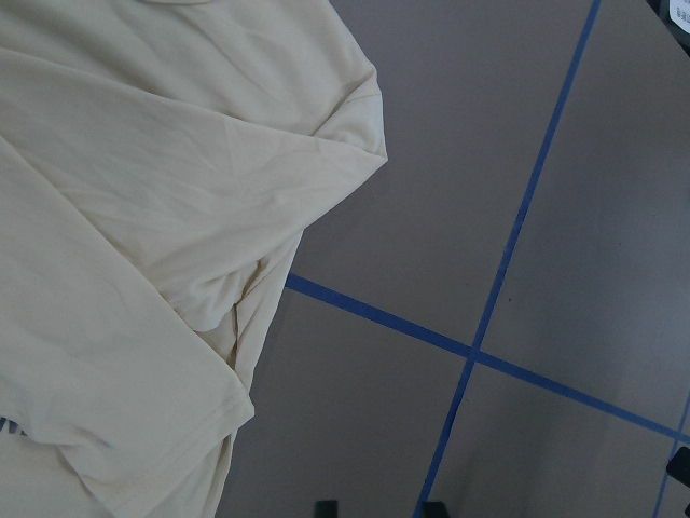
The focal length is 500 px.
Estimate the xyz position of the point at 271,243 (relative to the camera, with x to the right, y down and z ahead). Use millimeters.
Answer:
(-44, -11, 296)

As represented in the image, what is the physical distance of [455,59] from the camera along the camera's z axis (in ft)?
1.28

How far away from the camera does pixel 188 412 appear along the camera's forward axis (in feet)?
1.00

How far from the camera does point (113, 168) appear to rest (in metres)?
0.27

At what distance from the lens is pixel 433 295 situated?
0.40 m

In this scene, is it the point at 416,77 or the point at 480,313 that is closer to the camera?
the point at 416,77

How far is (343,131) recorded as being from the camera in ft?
1.07

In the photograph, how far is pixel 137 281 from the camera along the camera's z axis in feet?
0.91

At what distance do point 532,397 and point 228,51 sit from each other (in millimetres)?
395

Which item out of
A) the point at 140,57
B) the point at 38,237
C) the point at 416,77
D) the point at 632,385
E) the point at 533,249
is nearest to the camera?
the point at 38,237

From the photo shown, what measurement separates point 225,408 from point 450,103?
0.911 feet

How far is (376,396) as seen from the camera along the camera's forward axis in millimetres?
379

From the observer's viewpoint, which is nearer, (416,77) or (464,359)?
(416,77)

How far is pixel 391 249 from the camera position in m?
0.38

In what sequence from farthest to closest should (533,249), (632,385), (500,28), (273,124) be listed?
1. (632,385)
2. (533,249)
3. (500,28)
4. (273,124)

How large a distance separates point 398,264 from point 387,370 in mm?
81

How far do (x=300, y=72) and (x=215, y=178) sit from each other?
90 millimetres

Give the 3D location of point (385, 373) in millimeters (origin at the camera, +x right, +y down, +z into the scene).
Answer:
(30, 85, 382)

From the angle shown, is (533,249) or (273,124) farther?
(533,249)

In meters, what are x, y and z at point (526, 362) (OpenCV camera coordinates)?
(0.168, 0.093, 0.466)

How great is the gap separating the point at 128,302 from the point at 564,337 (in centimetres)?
40.0

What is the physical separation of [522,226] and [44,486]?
0.40 meters

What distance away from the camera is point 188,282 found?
0.932 feet
